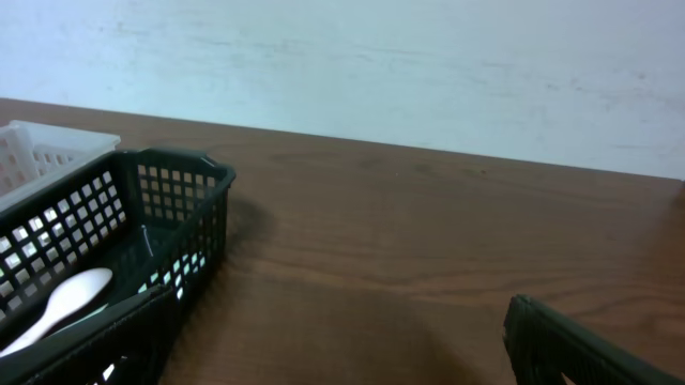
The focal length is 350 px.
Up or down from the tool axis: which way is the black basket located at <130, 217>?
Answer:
down
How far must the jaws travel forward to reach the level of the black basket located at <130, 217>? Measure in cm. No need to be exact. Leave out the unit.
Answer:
24
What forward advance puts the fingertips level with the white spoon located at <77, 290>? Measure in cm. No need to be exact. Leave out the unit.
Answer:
15
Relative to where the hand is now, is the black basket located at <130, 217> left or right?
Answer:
left
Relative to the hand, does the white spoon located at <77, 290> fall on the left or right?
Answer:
left
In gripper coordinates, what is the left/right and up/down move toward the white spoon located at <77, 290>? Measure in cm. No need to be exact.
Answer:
21 left, 12 down
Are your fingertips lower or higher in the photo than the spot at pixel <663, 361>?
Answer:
higher
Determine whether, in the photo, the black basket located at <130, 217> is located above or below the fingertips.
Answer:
above
